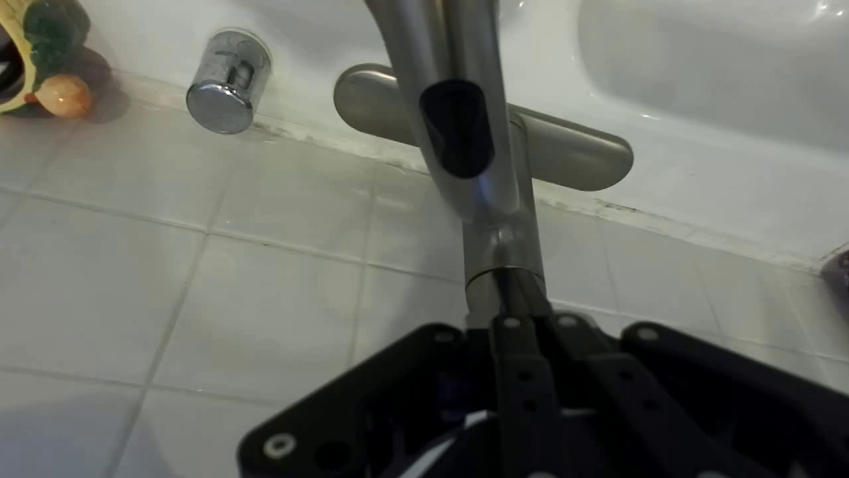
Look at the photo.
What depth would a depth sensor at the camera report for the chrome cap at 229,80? about 12.0 inches
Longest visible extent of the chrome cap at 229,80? about 2.9 inches
